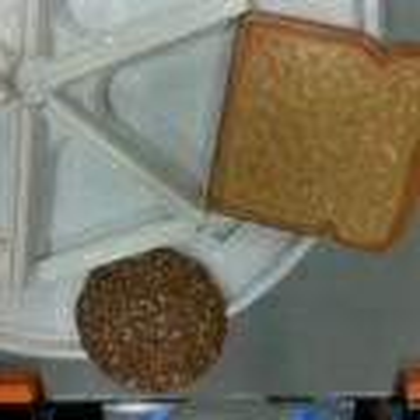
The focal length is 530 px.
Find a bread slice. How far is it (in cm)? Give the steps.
Pixel: (316, 131)
Edges: (303, 232), (343, 30)
Apparent size = sqrt((343 - 303)^2 + (232 - 30)^2) = 206 px
Real size ≈ 7.9 cm
Distance from the camera = focal length * real size / apparent size = 530 * 7.9 / 206 = 20.3 cm
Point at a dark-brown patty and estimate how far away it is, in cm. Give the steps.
Pixel: (152, 316)
Edges: (78, 320), (225, 320)
Apparent size = 225 - 78 = 147 px
Real size ≈ 7.1 cm
Distance from the camera = focal length * real size / apparent size = 530 * 7.1 / 147 = 25.6 cm
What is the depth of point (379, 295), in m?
0.357
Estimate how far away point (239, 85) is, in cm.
20.6
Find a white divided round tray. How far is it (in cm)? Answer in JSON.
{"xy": [131, 96], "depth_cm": 22.2}
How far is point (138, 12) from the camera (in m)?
0.207
